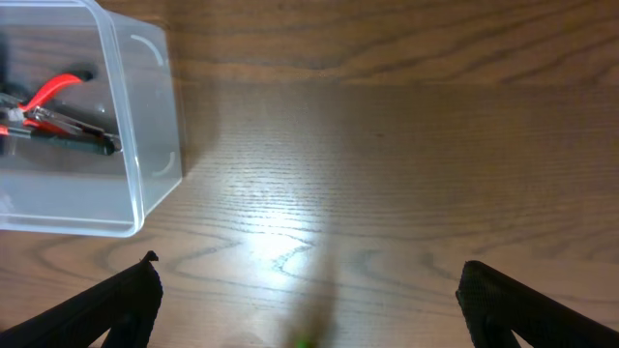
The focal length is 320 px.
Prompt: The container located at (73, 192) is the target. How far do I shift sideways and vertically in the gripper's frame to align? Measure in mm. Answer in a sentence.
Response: The gripper should go 278 mm to the left and 104 mm down.

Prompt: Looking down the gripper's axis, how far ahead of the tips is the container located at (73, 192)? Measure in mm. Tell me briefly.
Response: About 252 mm along the axis.

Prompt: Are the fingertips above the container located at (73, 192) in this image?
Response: No.

